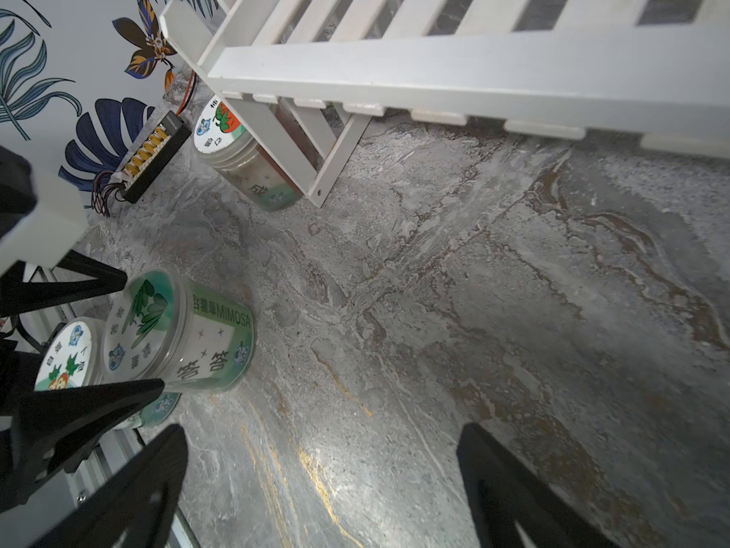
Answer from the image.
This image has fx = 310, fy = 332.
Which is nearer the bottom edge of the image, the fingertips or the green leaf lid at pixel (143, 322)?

The fingertips.

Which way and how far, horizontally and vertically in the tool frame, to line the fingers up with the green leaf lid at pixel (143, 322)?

13.1 cm to the left, then 4.2 cm down.

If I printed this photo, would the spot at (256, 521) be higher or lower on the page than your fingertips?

Lower.

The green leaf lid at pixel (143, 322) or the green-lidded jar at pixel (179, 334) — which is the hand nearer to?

The green-lidded jar.

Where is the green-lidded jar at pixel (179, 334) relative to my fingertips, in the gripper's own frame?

10.1 cm to the left, then 4.3 cm down, then 10.5 cm forward.

